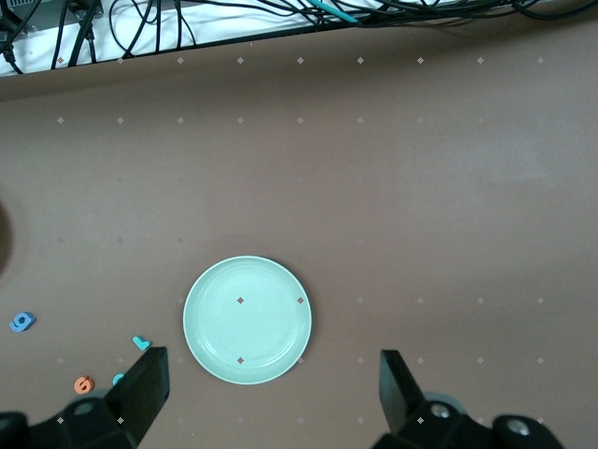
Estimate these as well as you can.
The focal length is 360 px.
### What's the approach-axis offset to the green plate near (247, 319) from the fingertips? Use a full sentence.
The approach-axis offset between the TCP and the green plate near (247, 319) is 40.2cm.

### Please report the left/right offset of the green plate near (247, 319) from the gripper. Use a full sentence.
The left/right displacement of the green plate near (247, 319) relative to the tool tip is 7.2cm to the left.

